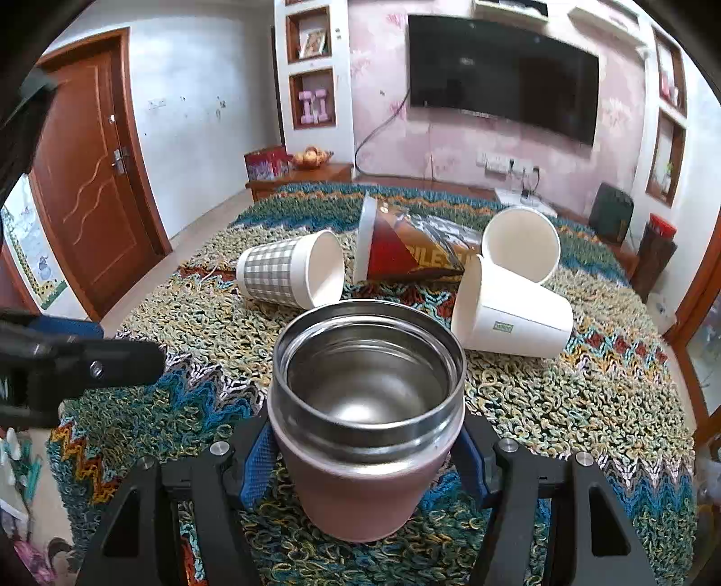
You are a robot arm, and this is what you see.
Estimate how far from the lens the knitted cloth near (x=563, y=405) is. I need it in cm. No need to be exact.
17 cm.
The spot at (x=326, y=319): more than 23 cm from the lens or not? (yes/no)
No.
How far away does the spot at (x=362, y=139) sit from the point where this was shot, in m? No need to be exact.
1.44 m.
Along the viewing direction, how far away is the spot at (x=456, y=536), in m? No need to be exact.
0.11 m.
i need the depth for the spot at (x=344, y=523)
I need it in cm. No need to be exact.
9 cm.
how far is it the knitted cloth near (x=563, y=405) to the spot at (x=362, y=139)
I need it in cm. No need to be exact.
172 cm.
